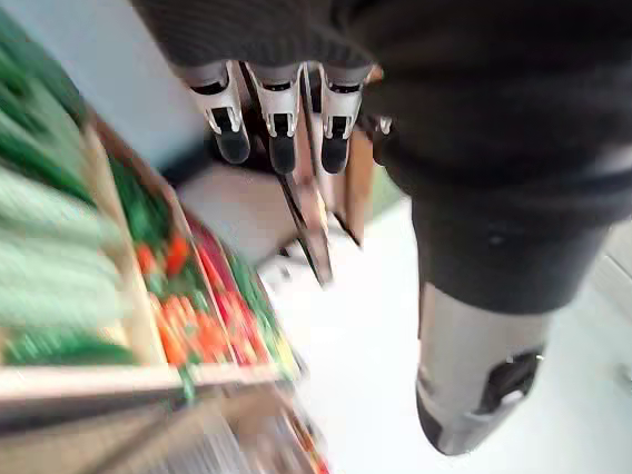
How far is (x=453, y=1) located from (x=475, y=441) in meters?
0.10

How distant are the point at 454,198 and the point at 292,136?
134mm

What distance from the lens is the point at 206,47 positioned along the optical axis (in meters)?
0.08

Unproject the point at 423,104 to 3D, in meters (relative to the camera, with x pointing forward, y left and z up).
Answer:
(0.056, -0.018, 0.022)

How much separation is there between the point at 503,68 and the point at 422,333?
63mm

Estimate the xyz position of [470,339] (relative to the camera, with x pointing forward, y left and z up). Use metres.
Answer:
(0.075, -0.035, -0.023)

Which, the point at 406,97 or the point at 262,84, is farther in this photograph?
the point at 262,84

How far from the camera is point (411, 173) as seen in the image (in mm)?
65

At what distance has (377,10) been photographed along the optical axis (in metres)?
0.05

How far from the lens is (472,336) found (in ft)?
0.24

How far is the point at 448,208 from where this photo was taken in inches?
2.46

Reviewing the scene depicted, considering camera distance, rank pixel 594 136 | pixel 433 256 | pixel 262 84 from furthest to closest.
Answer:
pixel 262 84 > pixel 433 256 > pixel 594 136

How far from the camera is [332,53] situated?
0.08 meters

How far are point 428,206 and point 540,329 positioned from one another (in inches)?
1.42

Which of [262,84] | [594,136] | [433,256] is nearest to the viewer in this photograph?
[594,136]

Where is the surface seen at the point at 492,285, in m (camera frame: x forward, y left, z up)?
(0.067, -0.035, -0.010)

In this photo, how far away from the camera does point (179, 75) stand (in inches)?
3.94

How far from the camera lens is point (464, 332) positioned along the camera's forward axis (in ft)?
0.25

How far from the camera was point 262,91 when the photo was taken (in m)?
0.15

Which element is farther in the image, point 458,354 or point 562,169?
point 458,354

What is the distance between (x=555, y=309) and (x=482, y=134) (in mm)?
41
